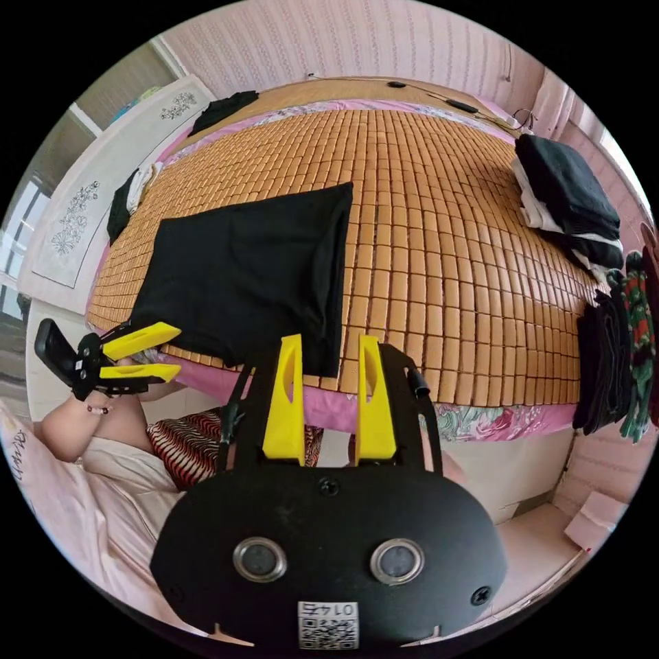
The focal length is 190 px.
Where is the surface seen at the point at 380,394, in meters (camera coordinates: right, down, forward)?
(0.021, 0.024, 0.078)

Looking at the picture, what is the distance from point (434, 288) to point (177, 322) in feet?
1.41

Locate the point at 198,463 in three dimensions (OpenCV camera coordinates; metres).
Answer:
(-0.258, 0.246, 0.273)

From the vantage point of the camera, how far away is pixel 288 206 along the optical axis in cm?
29.9

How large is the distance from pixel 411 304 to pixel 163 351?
0.45m

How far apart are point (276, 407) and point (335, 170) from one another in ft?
1.46

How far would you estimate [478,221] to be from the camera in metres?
0.24

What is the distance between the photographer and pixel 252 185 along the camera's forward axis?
1.133ft

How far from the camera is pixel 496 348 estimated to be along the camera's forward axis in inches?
8.24

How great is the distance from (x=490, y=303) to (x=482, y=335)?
0.173 feet

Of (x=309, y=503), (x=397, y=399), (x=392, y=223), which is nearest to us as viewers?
(x=309, y=503)

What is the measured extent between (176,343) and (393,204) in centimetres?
44.9

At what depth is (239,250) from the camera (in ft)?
0.97

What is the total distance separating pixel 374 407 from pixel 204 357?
0.977 feet

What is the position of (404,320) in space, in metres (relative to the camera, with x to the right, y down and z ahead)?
(0.095, -0.021, 0.235)

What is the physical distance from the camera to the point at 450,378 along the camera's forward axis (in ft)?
0.70

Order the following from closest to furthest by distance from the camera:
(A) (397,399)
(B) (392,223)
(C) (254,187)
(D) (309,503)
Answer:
(D) (309,503) < (A) (397,399) < (B) (392,223) < (C) (254,187)

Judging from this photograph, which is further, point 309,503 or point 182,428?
point 182,428

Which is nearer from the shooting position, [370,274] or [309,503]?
[309,503]

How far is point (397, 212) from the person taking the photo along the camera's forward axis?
262mm

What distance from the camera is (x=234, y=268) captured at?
0.29 meters

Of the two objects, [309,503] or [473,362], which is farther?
[473,362]

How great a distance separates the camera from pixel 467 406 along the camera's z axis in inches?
8.20
